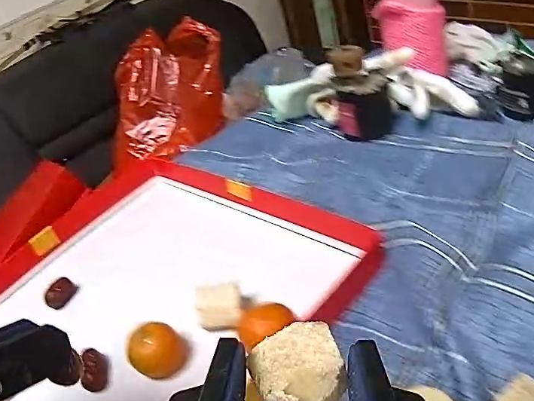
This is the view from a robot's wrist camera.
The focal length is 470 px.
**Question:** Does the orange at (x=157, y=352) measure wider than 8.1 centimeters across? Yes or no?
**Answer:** no

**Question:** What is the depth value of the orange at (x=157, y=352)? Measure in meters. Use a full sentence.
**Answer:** The orange at (x=157, y=352) appears at a camera distance of 0.251 meters.

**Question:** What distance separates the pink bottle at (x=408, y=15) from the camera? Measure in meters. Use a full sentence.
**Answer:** The camera sees the pink bottle at (x=408, y=15) at a depth of 0.479 meters.

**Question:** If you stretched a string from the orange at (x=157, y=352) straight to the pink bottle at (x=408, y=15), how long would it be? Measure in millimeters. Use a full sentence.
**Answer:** The distance of the orange at (x=157, y=352) from the pink bottle at (x=408, y=15) is about 442 millimeters.

